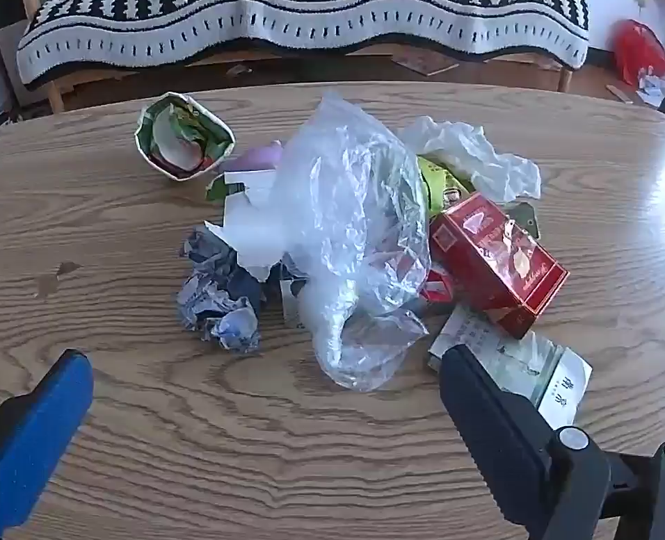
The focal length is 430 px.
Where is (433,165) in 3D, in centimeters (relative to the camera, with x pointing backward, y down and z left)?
(-31.8, -7.8, -7.9)

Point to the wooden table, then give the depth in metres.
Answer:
[190, 476], 0.199 metres

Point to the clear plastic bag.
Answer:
[350,240]

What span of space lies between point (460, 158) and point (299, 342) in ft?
0.702

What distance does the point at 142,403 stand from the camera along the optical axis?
0.223m

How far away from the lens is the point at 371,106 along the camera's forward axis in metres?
0.452

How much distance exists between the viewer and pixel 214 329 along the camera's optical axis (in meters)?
0.226

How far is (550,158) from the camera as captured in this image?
15.91 inches

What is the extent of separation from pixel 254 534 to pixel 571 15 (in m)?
1.374

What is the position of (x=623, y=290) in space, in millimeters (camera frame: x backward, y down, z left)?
(-292, 22, -240)

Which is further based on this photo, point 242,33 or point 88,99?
point 88,99

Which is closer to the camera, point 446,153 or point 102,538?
point 102,538

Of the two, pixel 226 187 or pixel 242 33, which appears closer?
pixel 226 187

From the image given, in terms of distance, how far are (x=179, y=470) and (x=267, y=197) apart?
168mm

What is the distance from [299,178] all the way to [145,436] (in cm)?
16.5

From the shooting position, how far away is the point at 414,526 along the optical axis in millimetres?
188

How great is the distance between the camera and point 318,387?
9.41 inches

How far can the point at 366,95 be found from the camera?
46.7 centimetres

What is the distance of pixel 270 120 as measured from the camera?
1.396ft
